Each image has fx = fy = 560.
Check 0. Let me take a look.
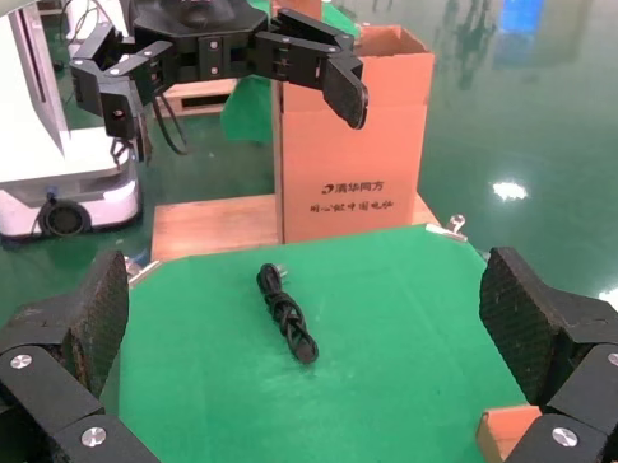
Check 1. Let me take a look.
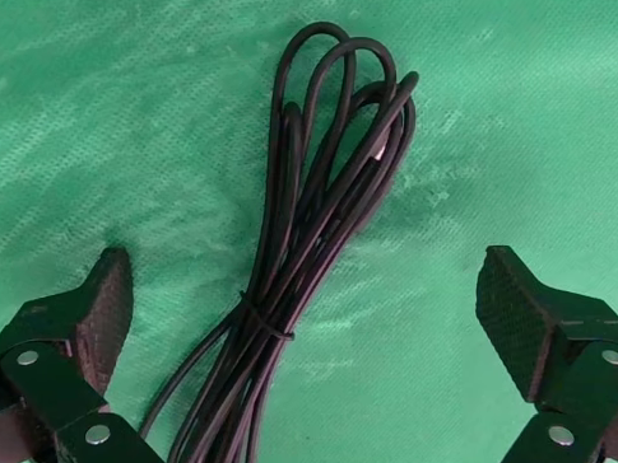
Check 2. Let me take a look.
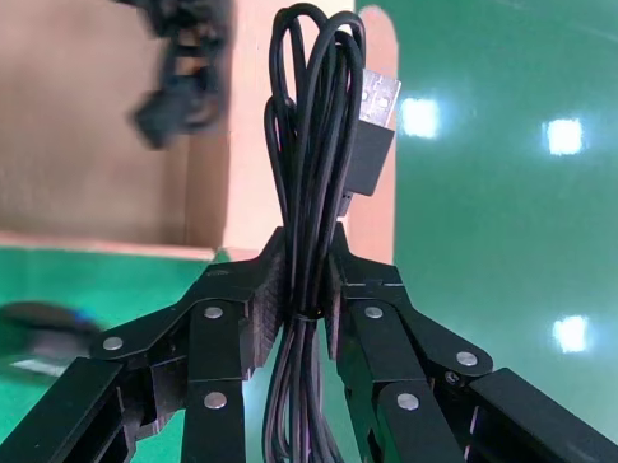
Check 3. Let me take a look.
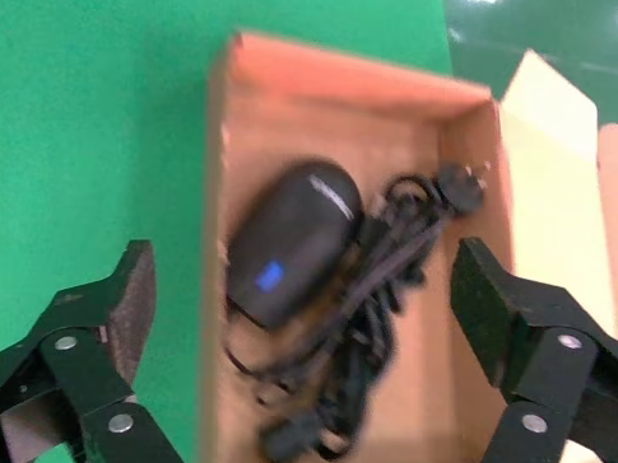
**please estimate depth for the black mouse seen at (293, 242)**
Approx. 0.30m.

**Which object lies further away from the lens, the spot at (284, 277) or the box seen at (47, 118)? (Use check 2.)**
The box seen at (47, 118).

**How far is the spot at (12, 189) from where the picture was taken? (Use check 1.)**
Approx. 0.14m.

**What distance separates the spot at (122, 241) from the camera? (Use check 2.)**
Approx. 0.40m.

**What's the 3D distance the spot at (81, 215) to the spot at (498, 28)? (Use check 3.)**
Approx. 0.38m.

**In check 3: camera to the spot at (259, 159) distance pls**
Approx. 0.34m.

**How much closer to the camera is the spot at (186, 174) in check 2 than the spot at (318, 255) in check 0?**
0.53m.

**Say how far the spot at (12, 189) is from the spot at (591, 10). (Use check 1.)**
Approx. 0.17m.

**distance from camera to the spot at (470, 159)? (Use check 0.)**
Approx. 2.26m.

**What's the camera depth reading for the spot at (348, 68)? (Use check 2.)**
Approx. 0.14m.

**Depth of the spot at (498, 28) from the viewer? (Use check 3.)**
Approx. 0.48m.

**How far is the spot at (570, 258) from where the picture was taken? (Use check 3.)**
Approx. 0.43m.

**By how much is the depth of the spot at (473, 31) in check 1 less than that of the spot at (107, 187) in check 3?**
0.13m.

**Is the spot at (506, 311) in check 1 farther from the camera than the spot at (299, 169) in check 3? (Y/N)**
N.

